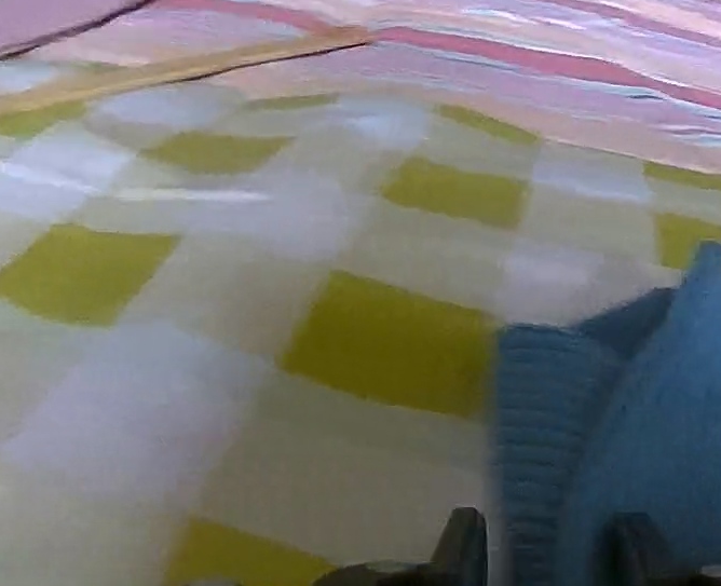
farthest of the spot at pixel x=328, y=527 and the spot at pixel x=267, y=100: the spot at pixel x=267, y=100
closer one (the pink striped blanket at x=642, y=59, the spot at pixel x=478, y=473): the spot at pixel x=478, y=473
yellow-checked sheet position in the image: x=124, y=372
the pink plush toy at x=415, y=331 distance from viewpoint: pink plush toy not found
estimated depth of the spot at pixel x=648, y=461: 165 millimeters
